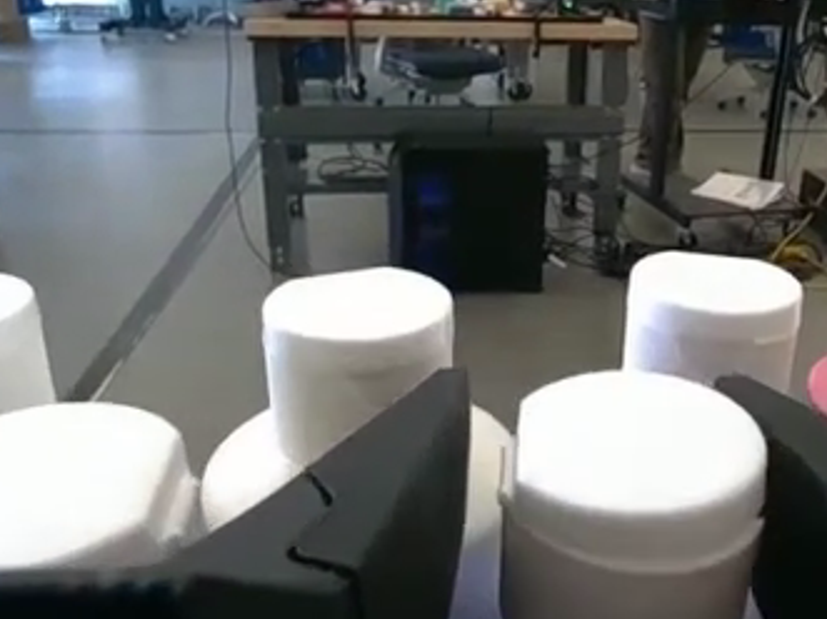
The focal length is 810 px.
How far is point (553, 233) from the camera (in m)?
2.936
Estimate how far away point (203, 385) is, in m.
2.026
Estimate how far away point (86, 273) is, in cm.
261.5
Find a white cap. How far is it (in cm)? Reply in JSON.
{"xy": [630, 463], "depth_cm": 7.8}
